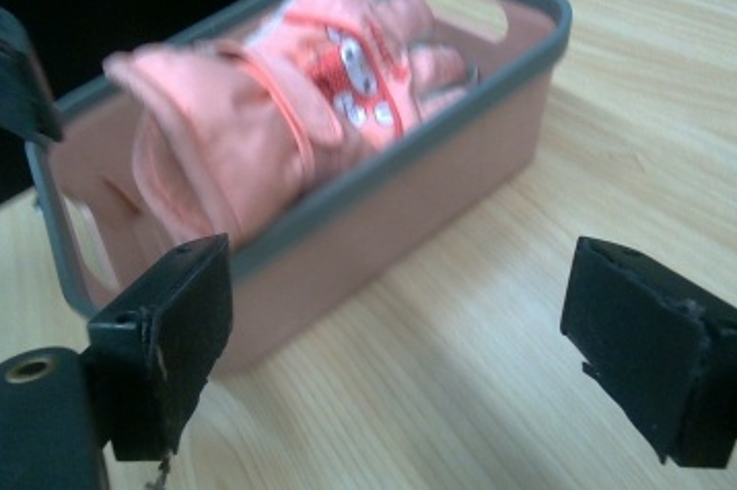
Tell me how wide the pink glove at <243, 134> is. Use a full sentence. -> Measured across, the pink glove at <243, 134> comes to 7.6 centimeters.
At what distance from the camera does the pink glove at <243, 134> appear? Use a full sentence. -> Measured from the camera, the pink glove at <243, 134> is 16.0 centimeters away.
